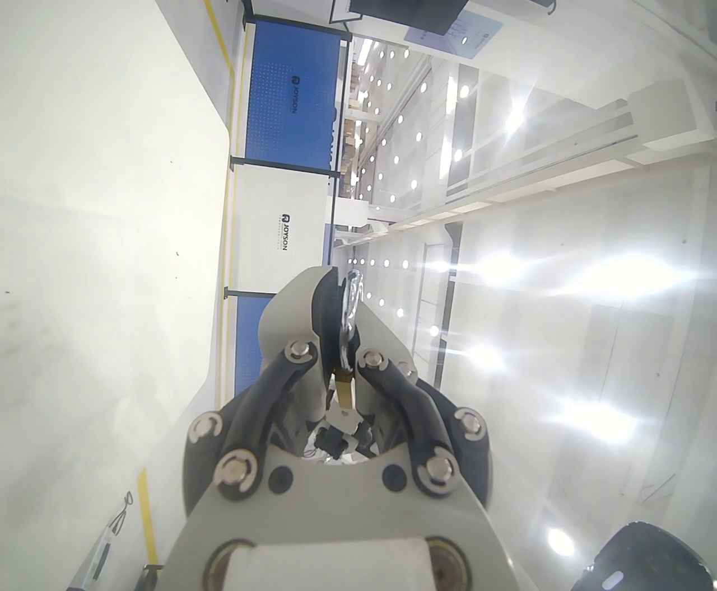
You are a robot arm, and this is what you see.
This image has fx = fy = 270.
Roughly how far is the spot at column 599, row 439 from the spot at column 257, row 254 in the actual scene?
Options: 2.74 m | 4.68 m
Answer: 4.68 m
Which one's nearer, the spot at column 610, row 325 or the spot at column 438, row 259?
Options: the spot at column 438, row 259 | the spot at column 610, row 325
Answer: the spot at column 610, row 325
Is the spot at column 599, row 439 less than 5 m out from the lens?
Options: No | Yes
Answer: Yes
